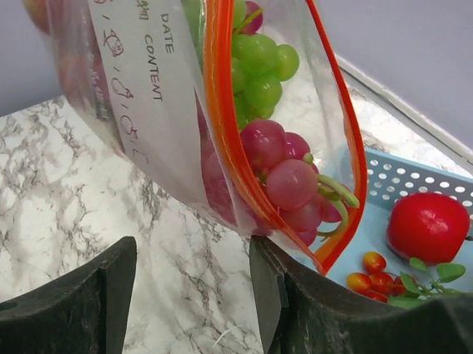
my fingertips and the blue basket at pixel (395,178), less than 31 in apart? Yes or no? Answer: yes
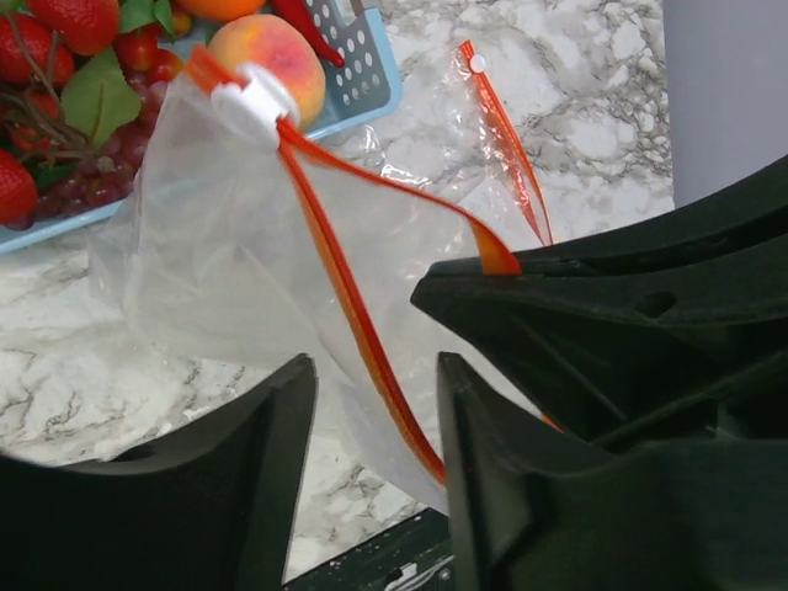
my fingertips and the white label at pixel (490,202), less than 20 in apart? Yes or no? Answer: yes
